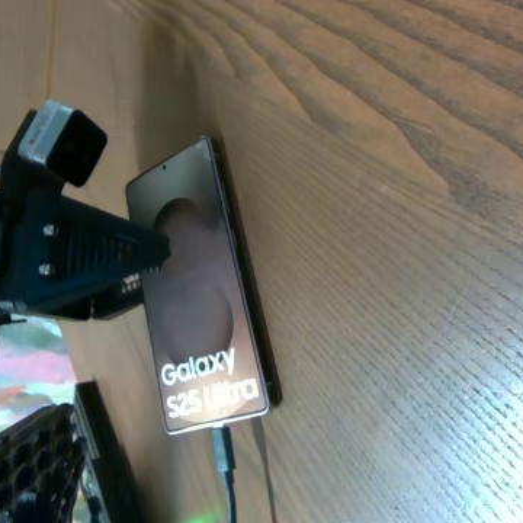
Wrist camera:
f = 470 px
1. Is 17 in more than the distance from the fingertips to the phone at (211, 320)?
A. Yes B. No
A
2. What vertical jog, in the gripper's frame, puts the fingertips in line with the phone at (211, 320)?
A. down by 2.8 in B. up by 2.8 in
A
